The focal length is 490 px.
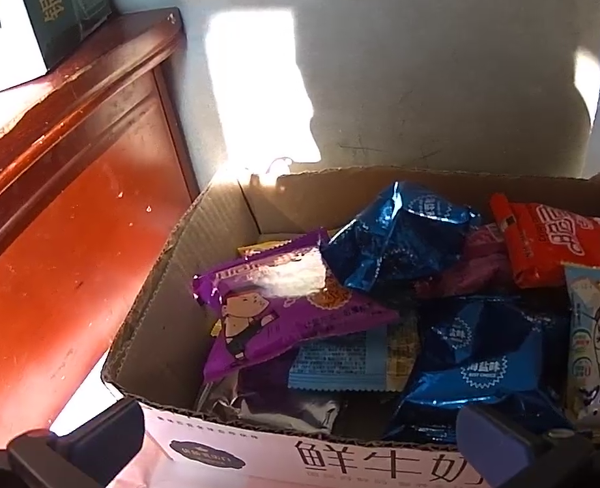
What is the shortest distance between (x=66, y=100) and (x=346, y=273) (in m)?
0.180

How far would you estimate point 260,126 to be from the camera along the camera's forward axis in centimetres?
36.2

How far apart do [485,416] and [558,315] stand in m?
0.110

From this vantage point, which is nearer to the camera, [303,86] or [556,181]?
[556,181]

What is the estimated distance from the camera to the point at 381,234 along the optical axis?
215 millimetres

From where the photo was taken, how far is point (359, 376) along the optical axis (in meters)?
0.226

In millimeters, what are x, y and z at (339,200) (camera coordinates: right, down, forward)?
(28, -31, 343)

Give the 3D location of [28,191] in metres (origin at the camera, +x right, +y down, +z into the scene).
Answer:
(-0.155, -0.033, 0.247)

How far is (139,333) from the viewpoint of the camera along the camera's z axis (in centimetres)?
22.8

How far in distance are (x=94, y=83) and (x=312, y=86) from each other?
0.473 ft

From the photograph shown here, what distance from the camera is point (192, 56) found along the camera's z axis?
34.2 centimetres

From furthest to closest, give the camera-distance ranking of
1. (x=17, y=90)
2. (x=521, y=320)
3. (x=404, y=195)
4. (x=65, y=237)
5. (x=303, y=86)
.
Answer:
(x=303, y=86) → (x=65, y=237) → (x=17, y=90) → (x=404, y=195) → (x=521, y=320)

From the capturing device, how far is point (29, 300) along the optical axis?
0.846 feet

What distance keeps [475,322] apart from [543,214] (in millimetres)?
77

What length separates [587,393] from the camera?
6.96 inches

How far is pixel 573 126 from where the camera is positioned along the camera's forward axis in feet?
0.904

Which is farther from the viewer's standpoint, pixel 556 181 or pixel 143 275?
pixel 143 275

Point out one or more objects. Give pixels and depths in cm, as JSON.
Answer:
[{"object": "open cardboard box", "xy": [170, 321], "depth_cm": 25.6}, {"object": "purple pack", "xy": [281, 301], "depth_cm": 23.1}, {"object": "beige sofa", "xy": [372, 47], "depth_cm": 28.9}, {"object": "red pack", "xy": [567, 243], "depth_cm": 21.6}]
